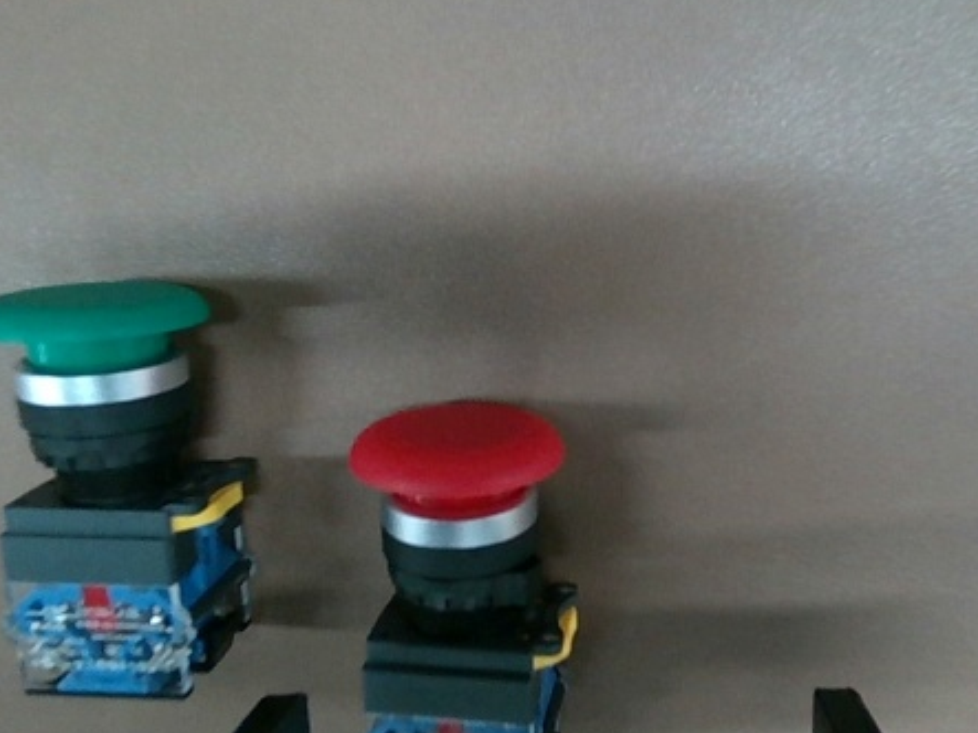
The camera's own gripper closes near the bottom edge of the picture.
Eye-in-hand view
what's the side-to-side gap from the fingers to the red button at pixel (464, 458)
Left by 1.7 centimetres

